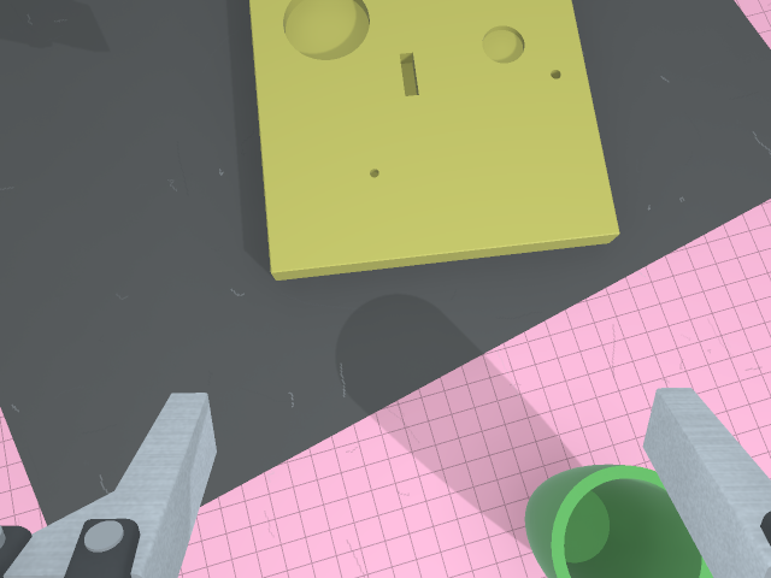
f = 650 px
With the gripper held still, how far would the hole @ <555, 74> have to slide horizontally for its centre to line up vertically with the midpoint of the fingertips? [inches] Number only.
6.8
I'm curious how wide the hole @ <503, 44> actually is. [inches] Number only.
0.8
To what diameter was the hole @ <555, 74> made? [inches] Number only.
0.2
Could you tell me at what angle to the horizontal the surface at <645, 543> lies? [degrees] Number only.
84
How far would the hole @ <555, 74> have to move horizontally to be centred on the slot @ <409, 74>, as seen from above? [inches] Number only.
2.6
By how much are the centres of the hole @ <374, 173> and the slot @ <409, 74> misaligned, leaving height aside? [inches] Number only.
2.0
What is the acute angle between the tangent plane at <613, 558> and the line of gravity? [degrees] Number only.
9
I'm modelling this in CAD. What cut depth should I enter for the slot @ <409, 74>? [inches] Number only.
0.3
